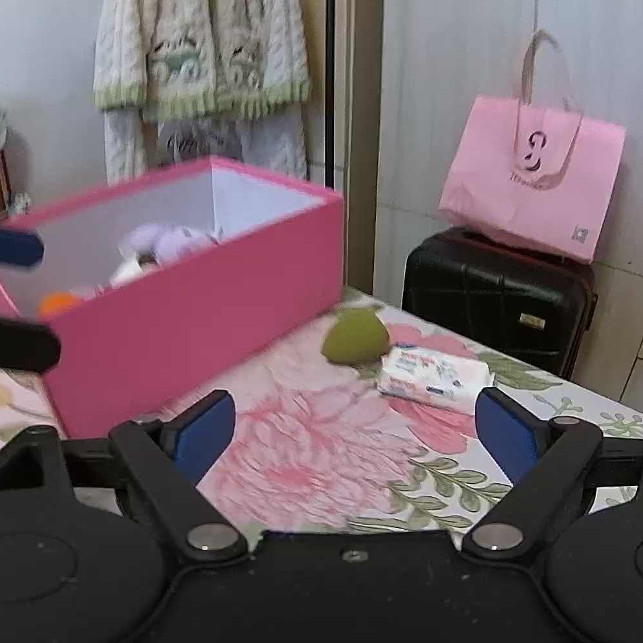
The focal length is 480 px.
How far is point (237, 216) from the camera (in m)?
0.533
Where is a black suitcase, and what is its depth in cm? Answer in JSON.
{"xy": [495, 296], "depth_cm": 84.4}
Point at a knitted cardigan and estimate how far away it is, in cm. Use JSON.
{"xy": [198, 5], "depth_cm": 94.5}
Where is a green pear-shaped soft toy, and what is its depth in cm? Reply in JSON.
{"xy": [356, 337], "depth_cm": 37.8}
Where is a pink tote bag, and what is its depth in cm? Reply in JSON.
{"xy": [534, 180], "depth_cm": 82.5}
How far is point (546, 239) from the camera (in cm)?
81.1
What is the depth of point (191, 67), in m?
0.995
